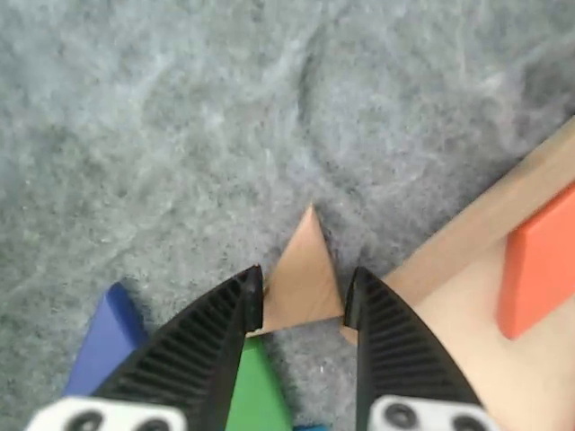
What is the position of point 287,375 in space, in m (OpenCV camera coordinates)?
(0.001, 0.057, 0.142)

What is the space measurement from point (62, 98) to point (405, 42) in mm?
97

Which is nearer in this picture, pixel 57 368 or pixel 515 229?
pixel 515 229

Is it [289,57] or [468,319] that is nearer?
[289,57]

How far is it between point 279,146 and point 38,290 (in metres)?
0.091

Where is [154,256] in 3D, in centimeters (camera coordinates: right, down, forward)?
(-4.1, 1.4, 12.9)

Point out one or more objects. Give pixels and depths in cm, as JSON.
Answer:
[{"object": "tan triangle", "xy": [301, 268], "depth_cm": 12.3}, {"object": "wooden tray", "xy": [485, 225], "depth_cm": 11.8}]

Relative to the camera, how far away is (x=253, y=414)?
0.136m

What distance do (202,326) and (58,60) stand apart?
0.272 feet

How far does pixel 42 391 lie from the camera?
145 mm

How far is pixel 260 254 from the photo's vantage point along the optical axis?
5.05 inches

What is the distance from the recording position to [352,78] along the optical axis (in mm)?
113

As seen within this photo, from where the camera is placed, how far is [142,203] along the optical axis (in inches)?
4.88

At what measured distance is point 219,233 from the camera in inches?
4.98

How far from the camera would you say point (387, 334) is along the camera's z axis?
0.096 meters

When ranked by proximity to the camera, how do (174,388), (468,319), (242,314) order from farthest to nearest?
(468,319), (242,314), (174,388)

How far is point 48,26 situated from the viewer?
4.37 inches

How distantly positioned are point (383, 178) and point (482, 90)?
3.5 centimetres
